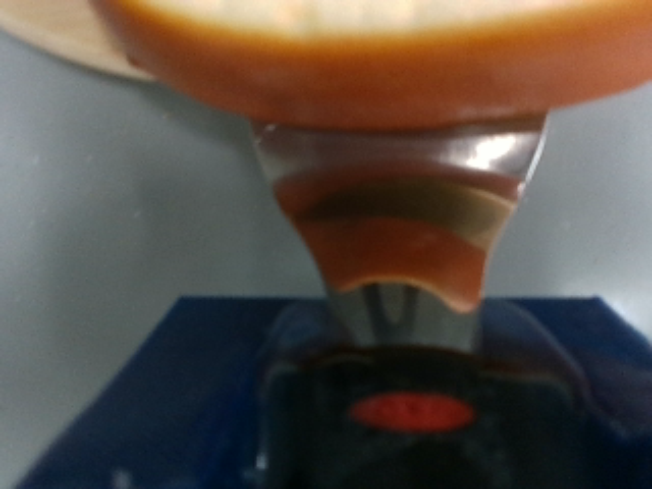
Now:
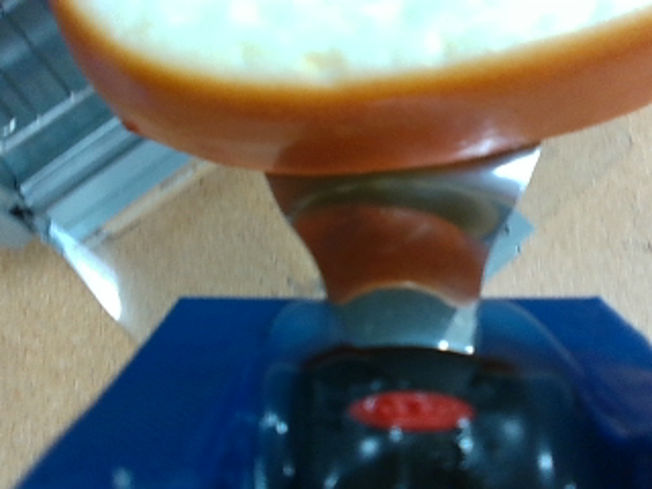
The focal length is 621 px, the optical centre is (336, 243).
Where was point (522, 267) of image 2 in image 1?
out of view
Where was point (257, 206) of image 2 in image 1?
out of view
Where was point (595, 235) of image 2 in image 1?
out of view
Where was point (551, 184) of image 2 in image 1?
out of view
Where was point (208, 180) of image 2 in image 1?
out of view
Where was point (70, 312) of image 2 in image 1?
out of view
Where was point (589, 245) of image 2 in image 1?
out of view
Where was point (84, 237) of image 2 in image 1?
out of view
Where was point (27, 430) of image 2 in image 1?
out of view
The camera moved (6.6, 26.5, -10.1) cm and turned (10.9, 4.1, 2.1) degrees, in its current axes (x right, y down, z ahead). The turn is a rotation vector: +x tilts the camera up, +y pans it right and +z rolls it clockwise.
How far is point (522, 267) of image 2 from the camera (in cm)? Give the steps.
In image 1: out of view, so can't triangulate
Depth ≈ 39.2 cm
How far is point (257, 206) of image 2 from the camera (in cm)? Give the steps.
In image 1: out of view, so can't triangulate
Depth ≈ 40.7 cm
